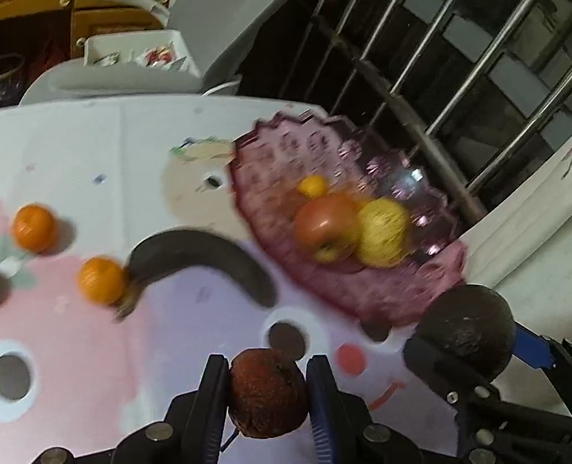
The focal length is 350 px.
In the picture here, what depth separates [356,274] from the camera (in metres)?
0.378

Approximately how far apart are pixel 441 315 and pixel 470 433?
0.223 feet

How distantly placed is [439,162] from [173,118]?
389 mm

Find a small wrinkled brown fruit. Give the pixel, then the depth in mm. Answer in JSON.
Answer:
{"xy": [267, 393], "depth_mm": 99}

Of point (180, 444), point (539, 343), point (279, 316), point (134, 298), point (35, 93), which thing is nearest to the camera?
point (180, 444)

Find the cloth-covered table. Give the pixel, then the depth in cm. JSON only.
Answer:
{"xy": [46, 135], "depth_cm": 34.9}

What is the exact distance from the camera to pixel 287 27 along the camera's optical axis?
82.6cm

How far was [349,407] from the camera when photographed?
0.276 ft

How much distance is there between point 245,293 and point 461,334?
0.207 meters

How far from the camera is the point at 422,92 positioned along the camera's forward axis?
1.756ft

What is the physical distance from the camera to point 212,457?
0.223 ft

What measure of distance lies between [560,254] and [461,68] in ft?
1.079

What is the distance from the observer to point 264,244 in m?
0.273

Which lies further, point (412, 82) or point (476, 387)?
point (412, 82)

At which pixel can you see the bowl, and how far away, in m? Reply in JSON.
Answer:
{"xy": [264, 175], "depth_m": 0.367}

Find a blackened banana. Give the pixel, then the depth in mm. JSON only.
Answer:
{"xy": [201, 262], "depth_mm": 309}

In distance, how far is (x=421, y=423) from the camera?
30.0 centimetres

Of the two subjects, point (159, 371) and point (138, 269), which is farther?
point (138, 269)

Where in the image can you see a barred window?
(493, 32)

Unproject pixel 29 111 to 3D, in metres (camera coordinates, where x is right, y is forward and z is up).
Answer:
(-0.337, 0.363, 0.177)

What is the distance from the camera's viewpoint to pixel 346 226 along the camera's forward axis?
32.6 cm

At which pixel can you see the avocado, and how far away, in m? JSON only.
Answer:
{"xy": [470, 333], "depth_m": 0.146}

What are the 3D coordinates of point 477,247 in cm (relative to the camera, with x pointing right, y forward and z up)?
(21.0, 34.6, -1.1)
